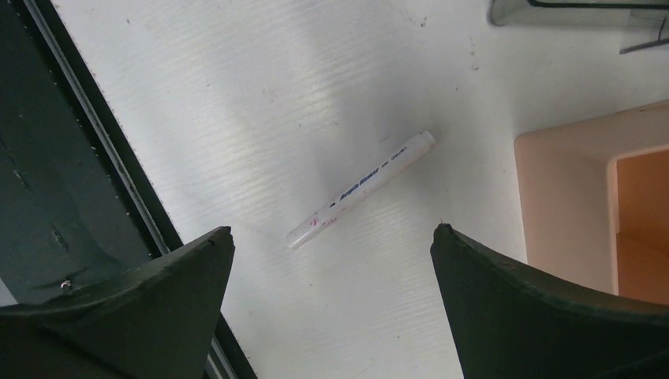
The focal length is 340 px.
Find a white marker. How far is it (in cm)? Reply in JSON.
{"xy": [416, 146], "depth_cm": 22.4}
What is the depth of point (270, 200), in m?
0.244
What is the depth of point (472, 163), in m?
0.228
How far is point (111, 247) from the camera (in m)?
0.262
